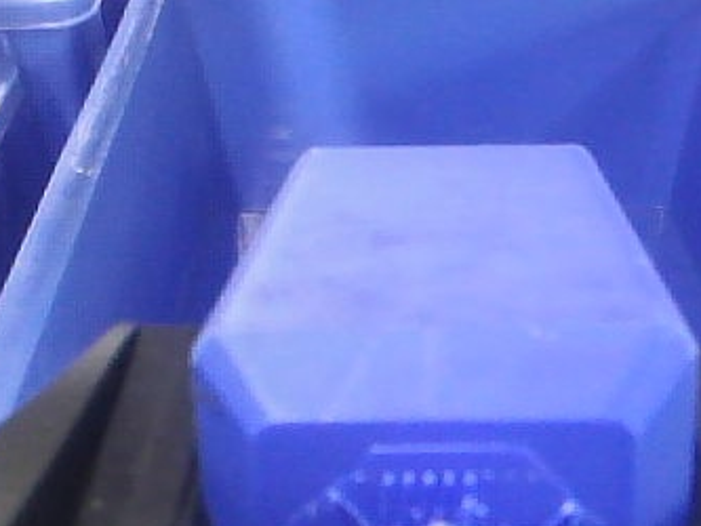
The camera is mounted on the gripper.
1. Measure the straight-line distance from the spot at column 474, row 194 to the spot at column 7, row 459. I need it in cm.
I'd say 5.0 cm.
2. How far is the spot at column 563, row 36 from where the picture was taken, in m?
Depth: 0.615 m.
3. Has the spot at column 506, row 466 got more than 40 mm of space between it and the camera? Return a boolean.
True
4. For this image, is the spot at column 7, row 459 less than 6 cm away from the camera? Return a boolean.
False
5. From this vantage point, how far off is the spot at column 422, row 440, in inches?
Depth: 3.1 in.
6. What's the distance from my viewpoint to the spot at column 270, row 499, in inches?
3.2 in or so.
